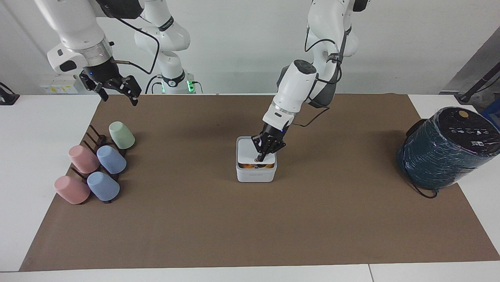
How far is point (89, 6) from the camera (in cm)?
48.8
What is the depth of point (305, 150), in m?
1.051
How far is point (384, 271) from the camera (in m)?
0.783
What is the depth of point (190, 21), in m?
1.557
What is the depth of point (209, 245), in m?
0.813
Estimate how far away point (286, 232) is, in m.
0.844
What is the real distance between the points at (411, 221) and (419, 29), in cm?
144.9
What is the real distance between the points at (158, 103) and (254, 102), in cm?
47.8
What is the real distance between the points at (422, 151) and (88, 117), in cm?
142.2
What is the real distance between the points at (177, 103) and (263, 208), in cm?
67.8
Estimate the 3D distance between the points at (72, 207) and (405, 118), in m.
1.485
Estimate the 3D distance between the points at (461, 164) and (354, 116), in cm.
46.2
